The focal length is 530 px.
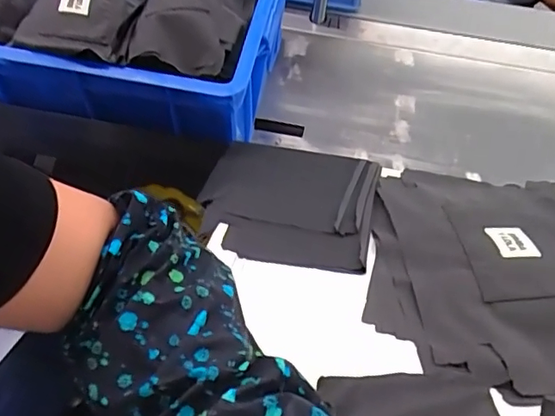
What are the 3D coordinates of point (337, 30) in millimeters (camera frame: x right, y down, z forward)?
(105, -310, 914)

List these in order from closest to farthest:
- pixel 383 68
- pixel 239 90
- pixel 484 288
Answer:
pixel 484 288
pixel 239 90
pixel 383 68

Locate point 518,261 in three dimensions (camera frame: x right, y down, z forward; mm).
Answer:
(213, 48, 461)

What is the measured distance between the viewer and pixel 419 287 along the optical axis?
452 millimetres

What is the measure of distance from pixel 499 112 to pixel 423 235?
16.78 inches

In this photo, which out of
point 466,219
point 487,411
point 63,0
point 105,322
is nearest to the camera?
point 105,322

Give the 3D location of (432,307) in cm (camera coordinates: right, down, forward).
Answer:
(12.9, 8.3, 43.5)

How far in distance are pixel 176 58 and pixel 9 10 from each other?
313 mm

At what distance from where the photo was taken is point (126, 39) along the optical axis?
621 mm

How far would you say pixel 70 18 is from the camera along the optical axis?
651 millimetres

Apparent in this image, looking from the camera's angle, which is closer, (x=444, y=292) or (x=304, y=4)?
(x=444, y=292)

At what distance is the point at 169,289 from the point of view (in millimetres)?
320

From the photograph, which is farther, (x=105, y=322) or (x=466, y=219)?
(x=466, y=219)

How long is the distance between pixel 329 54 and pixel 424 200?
1.423ft

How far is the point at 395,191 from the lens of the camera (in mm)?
576

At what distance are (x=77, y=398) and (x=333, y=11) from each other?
3.074 ft

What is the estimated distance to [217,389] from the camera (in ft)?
0.917

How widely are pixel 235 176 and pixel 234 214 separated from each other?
7.7 cm

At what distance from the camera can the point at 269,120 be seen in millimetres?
809

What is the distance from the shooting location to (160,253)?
0.331m

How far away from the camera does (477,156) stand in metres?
0.785

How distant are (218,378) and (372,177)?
0.365 meters

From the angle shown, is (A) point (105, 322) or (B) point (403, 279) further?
(B) point (403, 279)
